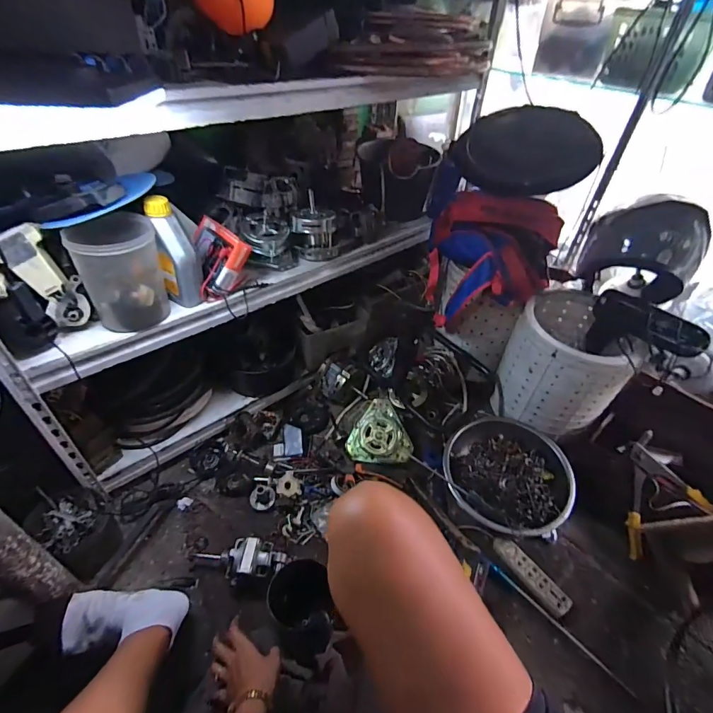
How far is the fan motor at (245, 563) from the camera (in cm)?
82.2
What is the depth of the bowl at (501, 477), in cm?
97.3
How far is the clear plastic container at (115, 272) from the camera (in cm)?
75.2
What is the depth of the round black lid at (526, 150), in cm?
94.4
